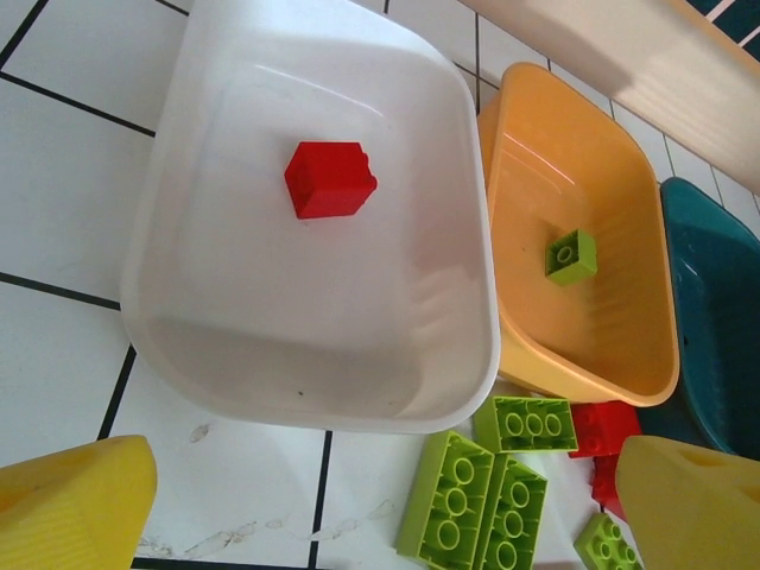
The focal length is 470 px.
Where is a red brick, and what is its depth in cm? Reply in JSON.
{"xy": [329, 179], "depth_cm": 25.5}
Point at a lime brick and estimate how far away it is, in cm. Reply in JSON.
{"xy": [571, 257], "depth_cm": 35.2}
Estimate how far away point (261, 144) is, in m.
0.282
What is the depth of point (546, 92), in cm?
37.2
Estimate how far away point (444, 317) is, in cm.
25.8
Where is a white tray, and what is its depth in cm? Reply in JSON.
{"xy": [297, 321], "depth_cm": 25.0}
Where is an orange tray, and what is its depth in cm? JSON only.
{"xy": [594, 346], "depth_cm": 35.1}
